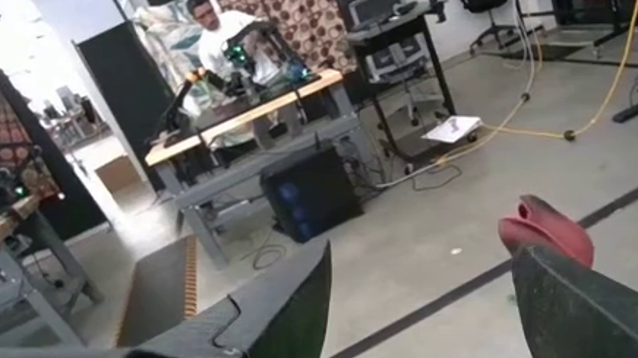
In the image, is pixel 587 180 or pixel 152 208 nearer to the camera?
pixel 587 180

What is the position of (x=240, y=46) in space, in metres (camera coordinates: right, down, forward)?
(-0.457, -0.797, 2.922)

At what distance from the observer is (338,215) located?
2785 mm

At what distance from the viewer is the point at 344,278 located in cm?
227.9

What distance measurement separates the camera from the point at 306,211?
2.739 meters

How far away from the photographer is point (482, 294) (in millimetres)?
1744

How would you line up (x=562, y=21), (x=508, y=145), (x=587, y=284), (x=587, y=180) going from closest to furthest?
(x=587, y=284), (x=587, y=180), (x=508, y=145), (x=562, y=21)

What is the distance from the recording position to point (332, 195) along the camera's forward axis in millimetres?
2740

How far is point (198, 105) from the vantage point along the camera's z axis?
3.150 meters

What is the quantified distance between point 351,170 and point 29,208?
6.417 feet

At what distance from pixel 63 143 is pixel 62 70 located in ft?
2.231

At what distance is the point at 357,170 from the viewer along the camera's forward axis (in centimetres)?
296.5

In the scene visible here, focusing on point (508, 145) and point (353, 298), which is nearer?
point (353, 298)

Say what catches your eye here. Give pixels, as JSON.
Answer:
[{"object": "person", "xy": [207, 19]}]

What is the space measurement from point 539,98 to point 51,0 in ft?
13.755

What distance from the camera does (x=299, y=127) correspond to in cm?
287.2

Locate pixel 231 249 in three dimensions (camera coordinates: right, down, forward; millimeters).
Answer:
(-552, 457, 3154)

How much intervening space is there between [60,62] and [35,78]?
0.842ft
